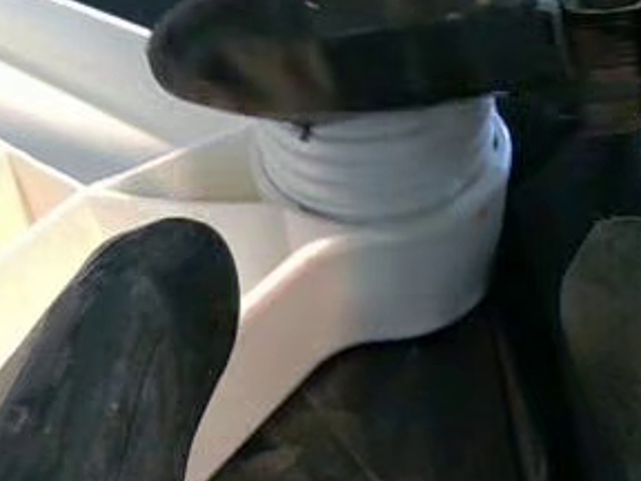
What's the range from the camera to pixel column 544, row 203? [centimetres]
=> 19.8
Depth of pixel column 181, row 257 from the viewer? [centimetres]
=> 8.9
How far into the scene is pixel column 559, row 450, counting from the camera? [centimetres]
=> 17.2
